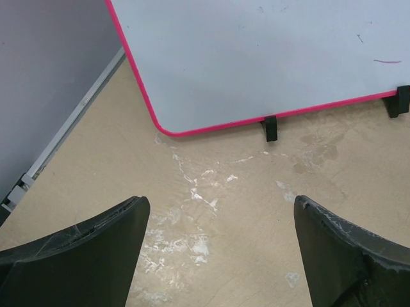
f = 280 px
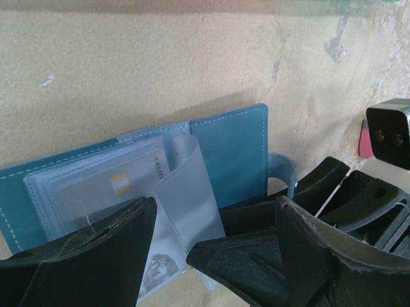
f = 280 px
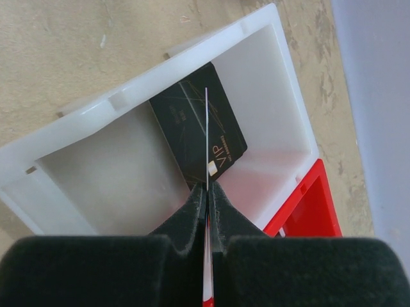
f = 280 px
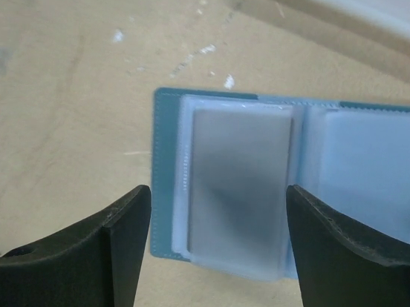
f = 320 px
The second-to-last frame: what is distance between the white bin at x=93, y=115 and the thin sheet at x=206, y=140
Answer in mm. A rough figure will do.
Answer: Roughly 123 millimeters.
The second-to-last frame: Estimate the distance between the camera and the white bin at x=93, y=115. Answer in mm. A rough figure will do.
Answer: Roughly 109 millimeters.
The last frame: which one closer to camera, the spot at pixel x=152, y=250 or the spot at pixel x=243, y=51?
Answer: The spot at pixel x=243, y=51.
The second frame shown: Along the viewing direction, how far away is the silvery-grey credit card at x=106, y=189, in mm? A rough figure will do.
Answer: Roughly 140 millimeters.
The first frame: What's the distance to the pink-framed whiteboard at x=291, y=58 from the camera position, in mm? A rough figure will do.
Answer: Roughly 277 millimeters.
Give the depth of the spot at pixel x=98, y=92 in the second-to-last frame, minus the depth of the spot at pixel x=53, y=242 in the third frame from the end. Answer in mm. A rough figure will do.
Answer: 101 millimeters.
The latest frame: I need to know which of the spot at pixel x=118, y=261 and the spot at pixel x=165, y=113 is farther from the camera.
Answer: The spot at pixel x=165, y=113.
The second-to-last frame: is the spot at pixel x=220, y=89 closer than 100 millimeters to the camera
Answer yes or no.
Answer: No.
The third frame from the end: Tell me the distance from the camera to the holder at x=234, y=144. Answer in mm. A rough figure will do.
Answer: Roughly 180 millimeters.
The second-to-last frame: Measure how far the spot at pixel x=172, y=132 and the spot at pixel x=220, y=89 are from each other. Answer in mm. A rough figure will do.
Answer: Roughly 58 millimeters.
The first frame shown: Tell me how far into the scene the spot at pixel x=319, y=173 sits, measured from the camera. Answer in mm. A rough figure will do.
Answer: Roughly 315 millimeters.
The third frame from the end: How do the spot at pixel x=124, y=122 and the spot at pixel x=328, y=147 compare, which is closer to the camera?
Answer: The spot at pixel x=124, y=122.
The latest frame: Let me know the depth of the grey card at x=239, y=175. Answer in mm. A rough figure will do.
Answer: Roughly 179 millimeters.
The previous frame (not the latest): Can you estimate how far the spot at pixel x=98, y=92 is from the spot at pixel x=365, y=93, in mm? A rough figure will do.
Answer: Roughly 413 millimeters.
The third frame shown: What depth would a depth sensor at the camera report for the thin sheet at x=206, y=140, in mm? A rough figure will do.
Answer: Roughly 223 millimeters.
